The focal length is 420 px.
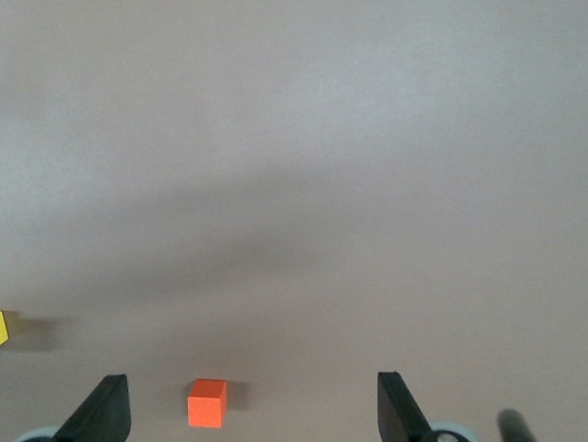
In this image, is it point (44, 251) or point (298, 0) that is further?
point (44, 251)

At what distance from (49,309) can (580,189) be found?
0.80m

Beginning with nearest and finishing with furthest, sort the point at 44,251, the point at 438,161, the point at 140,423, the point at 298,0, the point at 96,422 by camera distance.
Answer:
the point at 96,422
the point at 298,0
the point at 438,161
the point at 44,251
the point at 140,423

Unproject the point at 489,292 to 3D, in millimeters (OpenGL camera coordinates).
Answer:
(283, -104, -620)

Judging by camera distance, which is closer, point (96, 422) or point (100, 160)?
point (96, 422)

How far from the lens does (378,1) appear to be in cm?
54.7

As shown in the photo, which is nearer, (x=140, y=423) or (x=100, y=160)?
(x=100, y=160)

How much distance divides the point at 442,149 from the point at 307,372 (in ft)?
1.26

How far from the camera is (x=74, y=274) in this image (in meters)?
0.63

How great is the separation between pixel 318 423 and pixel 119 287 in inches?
14.98

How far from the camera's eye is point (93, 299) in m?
0.64

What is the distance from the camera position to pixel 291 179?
1.957 ft

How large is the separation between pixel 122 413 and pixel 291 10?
531 mm

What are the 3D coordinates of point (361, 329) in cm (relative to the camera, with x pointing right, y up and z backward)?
(10.1, -16.4, -63.7)

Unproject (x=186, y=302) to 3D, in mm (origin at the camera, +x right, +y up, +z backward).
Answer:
(-164, -124, -637)

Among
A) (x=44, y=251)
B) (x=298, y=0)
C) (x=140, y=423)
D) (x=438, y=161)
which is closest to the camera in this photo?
(x=298, y=0)

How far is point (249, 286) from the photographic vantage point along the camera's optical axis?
629 mm

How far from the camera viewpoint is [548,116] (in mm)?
569

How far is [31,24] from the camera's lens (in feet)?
1.85

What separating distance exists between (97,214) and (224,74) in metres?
0.28

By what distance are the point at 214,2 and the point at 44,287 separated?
48.8 cm

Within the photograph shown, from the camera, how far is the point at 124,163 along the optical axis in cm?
59.8

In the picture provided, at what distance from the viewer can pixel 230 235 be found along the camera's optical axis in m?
0.61
